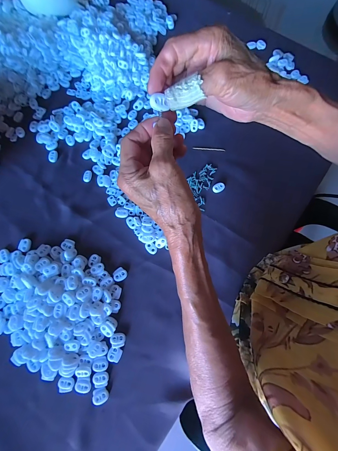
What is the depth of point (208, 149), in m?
0.432
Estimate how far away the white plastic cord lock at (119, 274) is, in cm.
36.2
